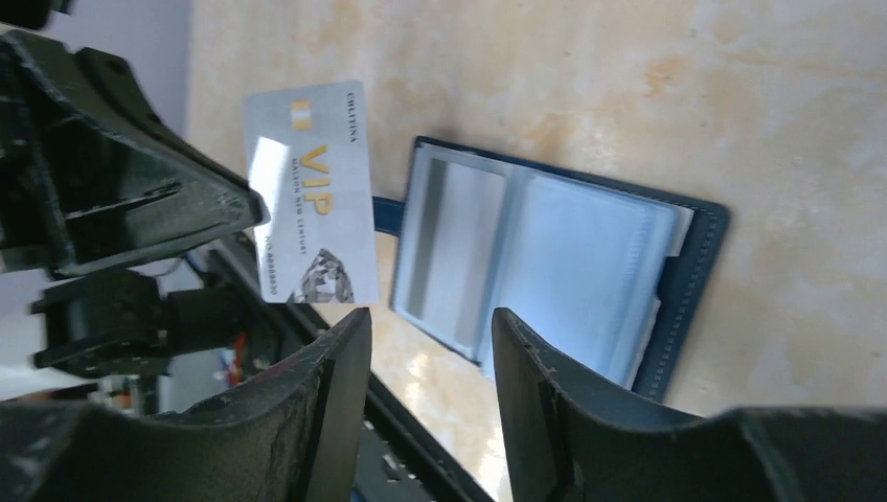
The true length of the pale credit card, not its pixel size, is 3.3in.
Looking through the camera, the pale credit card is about 6.9in away.
